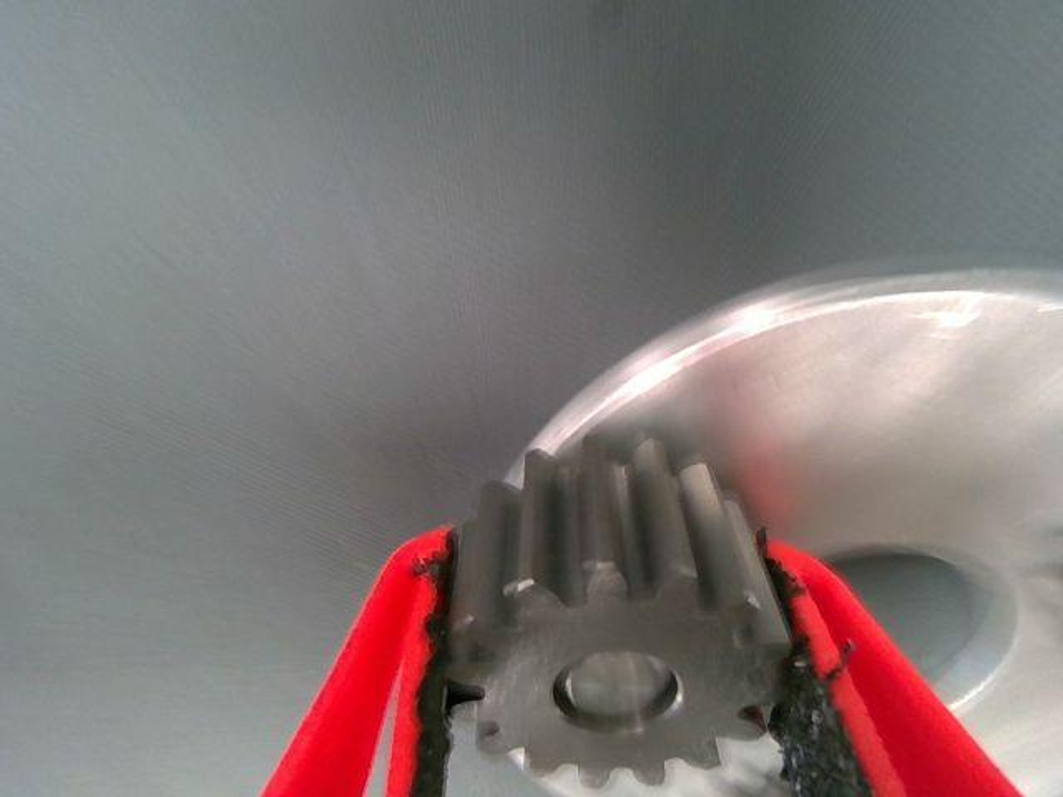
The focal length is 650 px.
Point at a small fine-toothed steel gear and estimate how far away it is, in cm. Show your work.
Pixel: (622, 638)
Edges: (450, 608), (781, 616)
Size in pixels = √((781 − 450)² + (616 − 608)²) = 331 px
Actual size ≈ 3.8 cm
Distance = focal length × actual size ÷ size in pixels = 650 × 3.8 ÷ 331 = 7.5 cm
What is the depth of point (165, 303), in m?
0.091
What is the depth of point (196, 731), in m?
0.145
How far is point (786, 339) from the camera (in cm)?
8.8
